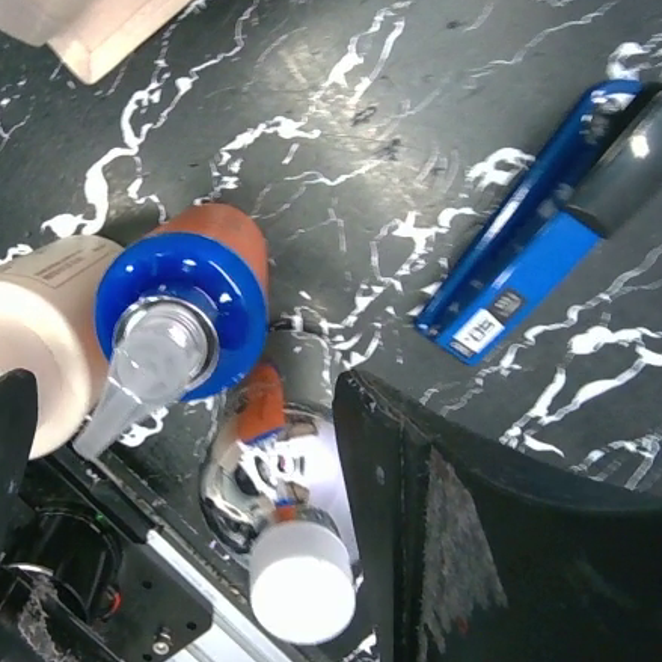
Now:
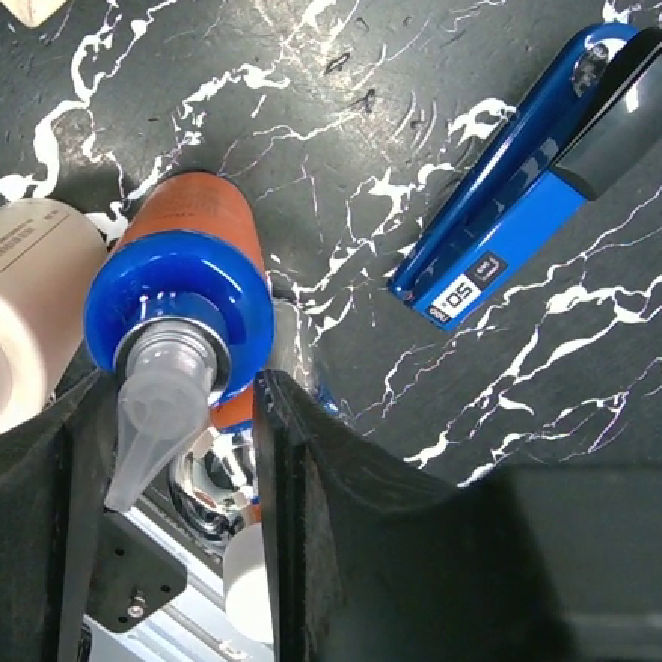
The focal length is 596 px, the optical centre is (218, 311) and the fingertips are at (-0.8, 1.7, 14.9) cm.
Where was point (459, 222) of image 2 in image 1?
[481, 262]
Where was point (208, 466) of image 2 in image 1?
[238, 478]
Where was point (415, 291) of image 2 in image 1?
[439, 327]
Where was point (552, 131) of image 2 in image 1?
[567, 177]
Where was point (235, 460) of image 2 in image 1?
[256, 468]
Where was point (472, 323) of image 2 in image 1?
[496, 361]
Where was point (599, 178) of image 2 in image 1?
[611, 217]
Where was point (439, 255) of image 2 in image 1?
[461, 293]
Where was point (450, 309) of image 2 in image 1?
[473, 344]
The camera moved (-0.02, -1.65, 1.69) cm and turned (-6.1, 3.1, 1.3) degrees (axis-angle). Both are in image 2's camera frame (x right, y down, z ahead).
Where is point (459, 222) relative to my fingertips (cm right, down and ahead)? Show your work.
In image 1: (481, 262)
Lens distortion: small
Corrected for the turn = (481, 262) rotated by (6.1, -3.1, -1.3) degrees = (445, 194)
Shift in y = 194 − 222 = -28 px
Pixels from centre = 194 − 311 = -117 px
Depth = (focal length × move down − pixels from centre × move ahead) ÷ shift = (596 × (-1.65) − (-117) × 1.69) ÷ (-28) = (-983.4 − (-197.73)) ÷ (-28) = -785.67 ÷ (-28) = 28.1 cm
Right of the camera = (x − centre x) × depth ÷ focal length = (459 − 218) × 28.1 ÷ 596 = 11.4 cm
Down from the camera = (y − centre y) × depth ÷ focal length = (222 − 311) × 28.1 ÷ 596 = -4.2 cm
Offset = (right, down, depth) − fingertips = (11.4, -4.2, 28.1) − (-0.8, 1.7, 14.9) = (12.2, -5.9, 13.2) cm
If I closed now, would that point be between the fingertips? no
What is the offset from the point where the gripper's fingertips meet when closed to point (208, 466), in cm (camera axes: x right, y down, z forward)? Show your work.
In image 1: (238, 478)
Lens distortion: small
Corrected for the turn = (238, 478) rotated by (6.1, -3.1, -1.3) degrees = (209, 411)
Shift in y = 411 − 466 = -55 px
Pixels from centre = 411 − 311 = 100 px
Depth = (focal length × move down − pixels from centre × move ahead) ÷ shift = (596 × (-1.65) − 100 × 1.69) ÷ (-55) = (-983.4 − 169) ÷ (-55) = -1152.4 ÷ (-55) = 21.0 cm
Right of the camera = (x − centre x) × depth ÷ focal length = (208 − 218) × 21.0 ÷ 596 = -0.4 cm
Down from the camera = (y − centre y) × depth ÷ focal length = (466 − 311) × 21.0 ÷ 596 = 5.5 cm
Offset = (right, down, depth) − fingertips = (-0.4, 5.5, 21.0) − (-0.8, 1.7, 14.9) = (0.4, 3.8, 6.1) cm
If I closed now, would that point be between the fingertips? no
